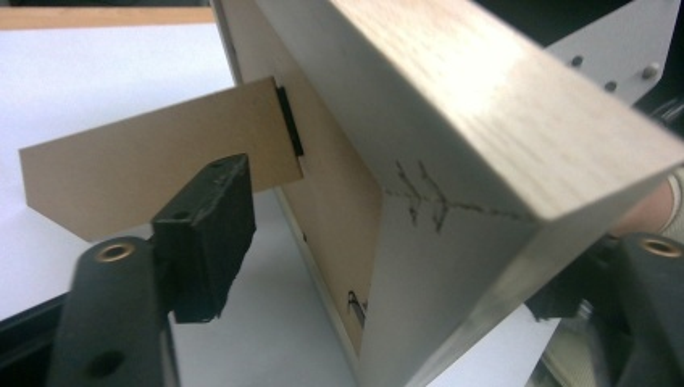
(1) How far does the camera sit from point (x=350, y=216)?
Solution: 0.093 m
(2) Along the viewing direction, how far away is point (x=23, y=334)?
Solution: 0.062 m
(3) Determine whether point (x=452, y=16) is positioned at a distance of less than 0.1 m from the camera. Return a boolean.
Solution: true
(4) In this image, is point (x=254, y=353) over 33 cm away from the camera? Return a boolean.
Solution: false
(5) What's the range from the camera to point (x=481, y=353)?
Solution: 0.229 m
